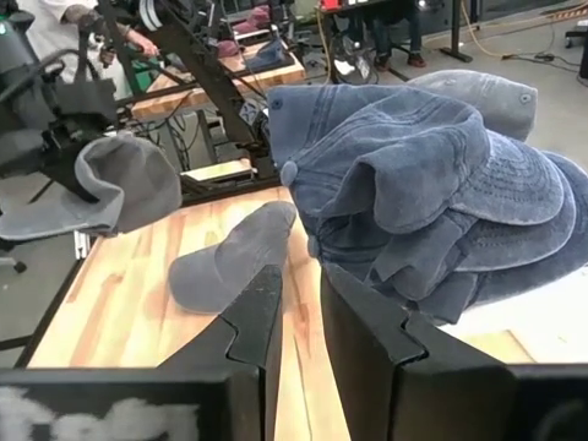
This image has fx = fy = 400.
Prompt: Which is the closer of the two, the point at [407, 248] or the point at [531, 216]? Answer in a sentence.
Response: Measured from the camera, the closer of the point at [407, 248] and the point at [531, 216] is the point at [407, 248].

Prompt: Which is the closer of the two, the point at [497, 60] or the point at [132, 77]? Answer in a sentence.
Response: Measured from the camera, the closer of the point at [497, 60] and the point at [132, 77] is the point at [132, 77].

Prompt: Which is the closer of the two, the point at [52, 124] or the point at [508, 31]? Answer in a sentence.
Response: Measured from the camera, the closer of the point at [52, 124] and the point at [508, 31] is the point at [52, 124].

